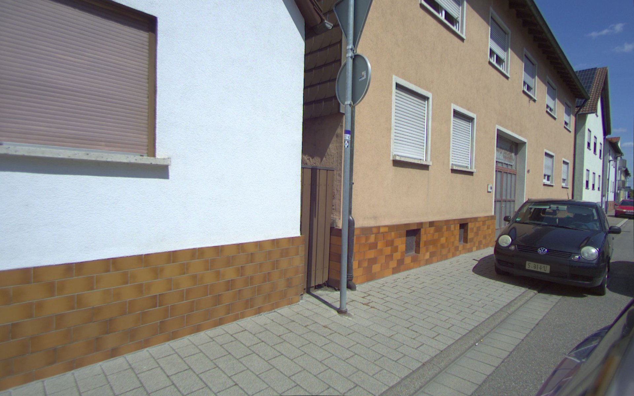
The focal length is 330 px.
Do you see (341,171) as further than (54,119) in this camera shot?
Yes

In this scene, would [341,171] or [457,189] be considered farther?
[457,189]

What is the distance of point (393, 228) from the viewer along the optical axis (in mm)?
5620

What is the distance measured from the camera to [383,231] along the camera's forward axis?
5.39 meters

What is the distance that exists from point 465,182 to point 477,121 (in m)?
1.60

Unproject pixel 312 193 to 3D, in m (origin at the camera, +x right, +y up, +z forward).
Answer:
(0.00, 0.01, 4.54)

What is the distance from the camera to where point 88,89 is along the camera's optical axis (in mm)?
2622

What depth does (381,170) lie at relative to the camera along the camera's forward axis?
18.0 feet

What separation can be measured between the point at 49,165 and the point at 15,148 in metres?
0.23

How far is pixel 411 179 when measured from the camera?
6.13m

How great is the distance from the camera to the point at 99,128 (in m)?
2.70

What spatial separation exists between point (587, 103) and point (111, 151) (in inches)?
1095

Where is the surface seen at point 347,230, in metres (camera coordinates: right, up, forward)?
(0.43, -0.43, 4.03)

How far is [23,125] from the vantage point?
2.37 meters

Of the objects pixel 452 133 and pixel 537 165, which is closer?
pixel 452 133

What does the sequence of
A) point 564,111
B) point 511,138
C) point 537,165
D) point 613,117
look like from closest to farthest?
1. point 511,138
2. point 537,165
3. point 564,111
4. point 613,117

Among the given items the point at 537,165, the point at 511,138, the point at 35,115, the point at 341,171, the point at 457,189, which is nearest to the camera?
the point at 35,115

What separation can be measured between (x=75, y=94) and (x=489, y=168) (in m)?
9.29

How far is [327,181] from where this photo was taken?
4758 mm

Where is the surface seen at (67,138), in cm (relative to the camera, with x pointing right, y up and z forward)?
(-191, 42, 255)

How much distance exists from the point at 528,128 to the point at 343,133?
9.86 metres

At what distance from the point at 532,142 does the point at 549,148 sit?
306cm

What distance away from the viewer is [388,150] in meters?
5.59
